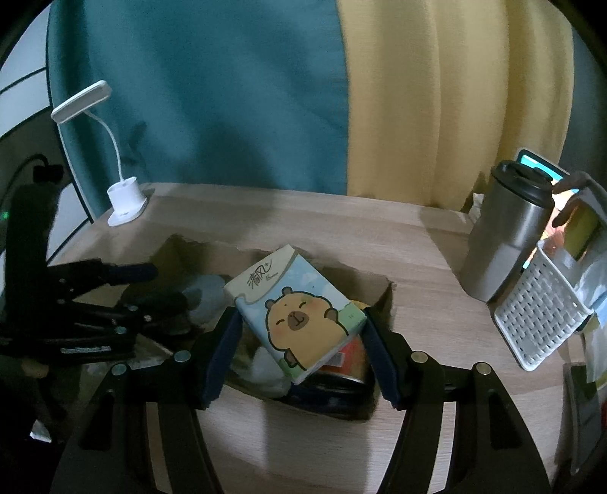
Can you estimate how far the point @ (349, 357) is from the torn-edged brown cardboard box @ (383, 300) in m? 0.076 meters
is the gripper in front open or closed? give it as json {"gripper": "closed", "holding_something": true}
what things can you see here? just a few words lamp, curtains, cardboard box, capybara packet, tumbler, basket, robot arm
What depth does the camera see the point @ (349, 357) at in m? 0.141 meters
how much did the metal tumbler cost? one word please unknown
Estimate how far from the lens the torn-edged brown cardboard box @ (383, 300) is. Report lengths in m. 0.198 meters
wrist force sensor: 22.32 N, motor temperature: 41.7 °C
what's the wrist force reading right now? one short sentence the wrist force sensor reads 22.32 N.
